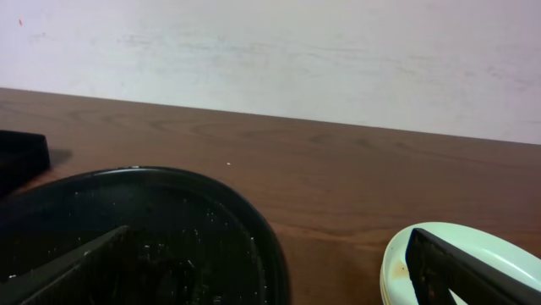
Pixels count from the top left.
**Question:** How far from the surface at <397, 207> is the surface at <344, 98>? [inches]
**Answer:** Best guess: 11.2 in.

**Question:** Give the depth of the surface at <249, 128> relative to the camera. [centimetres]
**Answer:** About 58.8 cm from the camera.

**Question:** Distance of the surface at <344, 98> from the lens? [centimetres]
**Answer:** Close to 58.8 cm.

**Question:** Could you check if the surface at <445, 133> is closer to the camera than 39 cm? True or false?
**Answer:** false

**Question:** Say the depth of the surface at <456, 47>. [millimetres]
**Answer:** It's roughly 510 mm from the lens.

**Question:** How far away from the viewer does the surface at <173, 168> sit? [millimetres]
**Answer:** The depth is 402 mm.

